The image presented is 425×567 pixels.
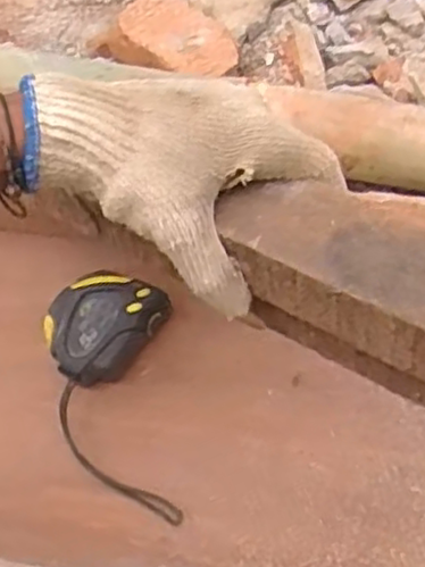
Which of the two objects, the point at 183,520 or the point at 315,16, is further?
the point at 315,16

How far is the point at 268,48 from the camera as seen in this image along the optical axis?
31.99 inches

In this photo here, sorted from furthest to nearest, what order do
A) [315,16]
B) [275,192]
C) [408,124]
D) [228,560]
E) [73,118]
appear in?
[315,16], [408,124], [228,560], [275,192], [73,118]

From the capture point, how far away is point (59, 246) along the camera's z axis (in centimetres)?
60.2

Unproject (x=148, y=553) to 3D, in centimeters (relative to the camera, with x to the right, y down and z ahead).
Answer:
(-4.1, 17.1, 51.7)

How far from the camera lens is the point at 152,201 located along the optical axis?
369 millimetres

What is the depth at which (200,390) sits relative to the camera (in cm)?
55.4

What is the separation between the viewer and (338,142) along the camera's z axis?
0.65 metres

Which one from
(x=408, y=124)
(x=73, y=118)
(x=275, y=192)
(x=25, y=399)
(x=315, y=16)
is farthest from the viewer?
(x=315, y=16)

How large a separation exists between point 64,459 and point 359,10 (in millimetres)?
574

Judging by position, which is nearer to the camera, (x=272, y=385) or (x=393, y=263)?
(x=393, y=263)

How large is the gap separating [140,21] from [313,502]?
520 mm

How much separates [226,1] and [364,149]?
0.924 ft

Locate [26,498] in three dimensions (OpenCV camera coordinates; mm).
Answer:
(-122, 141, 535)

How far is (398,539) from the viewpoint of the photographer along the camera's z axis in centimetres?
49.9

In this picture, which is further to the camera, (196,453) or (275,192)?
(196,453)

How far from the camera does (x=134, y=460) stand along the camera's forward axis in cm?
54.1

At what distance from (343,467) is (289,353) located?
83mm

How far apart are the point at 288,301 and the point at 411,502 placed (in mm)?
199

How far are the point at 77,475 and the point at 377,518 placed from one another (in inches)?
7.80

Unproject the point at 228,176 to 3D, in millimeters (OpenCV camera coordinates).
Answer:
(8, -52, 378)

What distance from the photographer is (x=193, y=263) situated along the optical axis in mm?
381

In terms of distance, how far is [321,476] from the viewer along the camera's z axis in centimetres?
52.0
